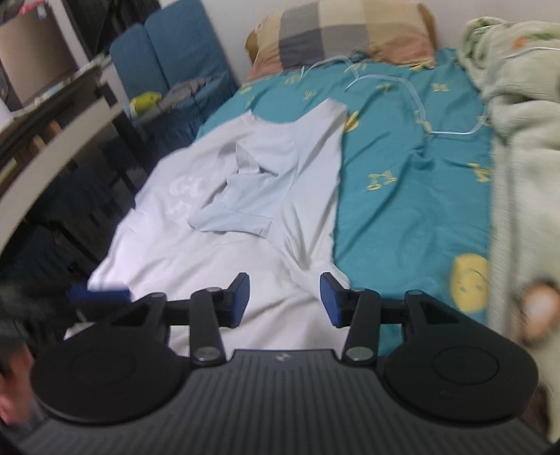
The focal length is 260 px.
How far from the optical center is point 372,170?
0.372m

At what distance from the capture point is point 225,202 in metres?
0.391

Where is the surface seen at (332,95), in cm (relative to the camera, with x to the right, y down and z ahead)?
(11.8, -30.2, 58.9)

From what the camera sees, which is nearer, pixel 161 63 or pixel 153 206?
pixel 153 206

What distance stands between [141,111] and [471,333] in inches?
54.68

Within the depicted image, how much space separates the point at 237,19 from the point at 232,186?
3.693 ft

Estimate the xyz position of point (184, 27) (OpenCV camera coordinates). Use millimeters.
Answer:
(-528, -997, 1028)

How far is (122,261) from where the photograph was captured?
375 mm

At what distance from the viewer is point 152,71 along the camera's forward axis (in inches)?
45.87

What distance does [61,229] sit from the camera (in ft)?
2.972

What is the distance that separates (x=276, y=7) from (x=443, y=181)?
112.3 centimetres

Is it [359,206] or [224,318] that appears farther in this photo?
[359,206]

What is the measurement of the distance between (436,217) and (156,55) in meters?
1.529

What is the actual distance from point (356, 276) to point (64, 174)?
1404 millimetres

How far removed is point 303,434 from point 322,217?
0.284 m

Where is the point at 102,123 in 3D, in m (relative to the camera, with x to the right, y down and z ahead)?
(-0.602, -0.310, 0.662)

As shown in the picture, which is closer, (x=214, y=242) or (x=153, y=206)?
(x=214, y=242)

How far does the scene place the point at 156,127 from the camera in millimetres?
1025

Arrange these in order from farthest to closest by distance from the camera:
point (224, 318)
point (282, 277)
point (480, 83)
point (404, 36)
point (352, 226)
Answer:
point (404, 36)
point (480, 83)
point (352, 226)
point (282, 277)
point (224, 318)

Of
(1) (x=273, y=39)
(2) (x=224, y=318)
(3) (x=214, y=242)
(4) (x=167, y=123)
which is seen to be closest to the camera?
(2) (x=224, y=318)

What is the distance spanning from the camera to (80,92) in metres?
0.610

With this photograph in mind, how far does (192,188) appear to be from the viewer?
1.527ft

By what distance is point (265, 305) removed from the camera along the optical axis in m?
0.247
